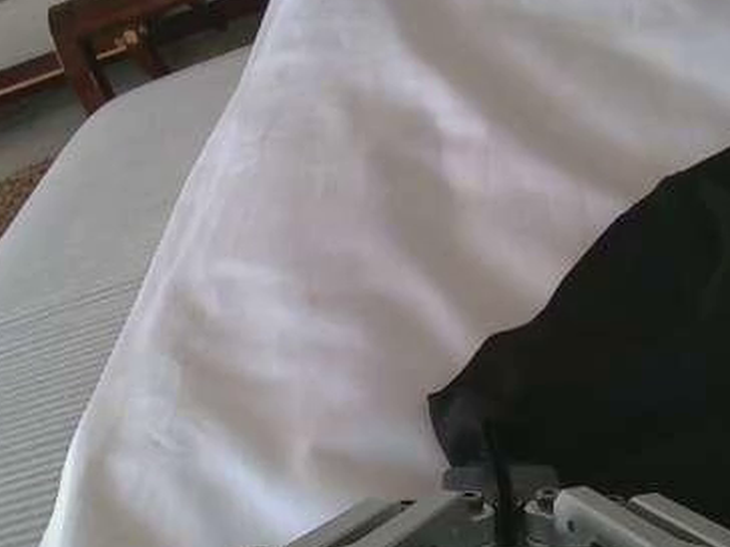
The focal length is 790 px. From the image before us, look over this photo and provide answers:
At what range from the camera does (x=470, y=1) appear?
55.8cm

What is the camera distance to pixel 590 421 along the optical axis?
223 mm

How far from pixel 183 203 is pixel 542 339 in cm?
34.8

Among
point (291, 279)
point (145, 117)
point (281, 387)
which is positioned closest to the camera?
point (281, 387)

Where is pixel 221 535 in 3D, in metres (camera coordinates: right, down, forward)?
(-0.044, 0.082, 0.249)

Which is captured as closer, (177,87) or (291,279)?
(291,279)

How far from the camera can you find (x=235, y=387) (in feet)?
1.00

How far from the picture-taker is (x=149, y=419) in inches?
12.45

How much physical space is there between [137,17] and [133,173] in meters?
0.44

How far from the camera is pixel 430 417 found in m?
0.26

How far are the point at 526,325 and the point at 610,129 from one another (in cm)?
14.1

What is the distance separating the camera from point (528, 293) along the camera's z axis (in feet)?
0.94

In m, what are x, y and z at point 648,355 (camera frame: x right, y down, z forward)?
(0.084, 0.024, 0.225)

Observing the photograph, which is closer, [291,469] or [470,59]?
[291,469]

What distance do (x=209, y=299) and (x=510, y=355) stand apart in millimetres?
175

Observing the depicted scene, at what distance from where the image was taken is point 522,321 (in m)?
0.28

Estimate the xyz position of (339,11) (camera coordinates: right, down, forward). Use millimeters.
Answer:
(-19, -212, 651)

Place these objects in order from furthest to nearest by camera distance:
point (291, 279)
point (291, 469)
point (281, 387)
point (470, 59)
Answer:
point (470, 59), point (291, 279), point (281, 387), point (291, 469)

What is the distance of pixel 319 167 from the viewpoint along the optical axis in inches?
16.80

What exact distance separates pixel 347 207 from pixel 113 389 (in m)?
0.13

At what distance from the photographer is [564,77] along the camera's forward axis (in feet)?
1.34

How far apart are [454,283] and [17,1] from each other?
3.07 metres

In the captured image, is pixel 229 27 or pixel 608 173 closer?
pixel 608 173
